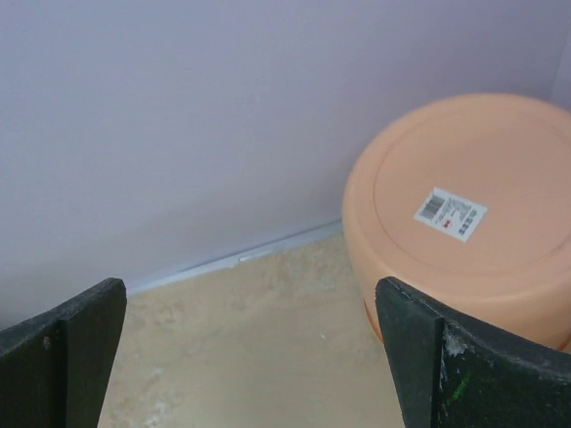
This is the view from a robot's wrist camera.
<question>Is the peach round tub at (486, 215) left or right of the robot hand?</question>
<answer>Right</answer>
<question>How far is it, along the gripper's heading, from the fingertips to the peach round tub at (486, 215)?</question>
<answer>0.125 m</answer>
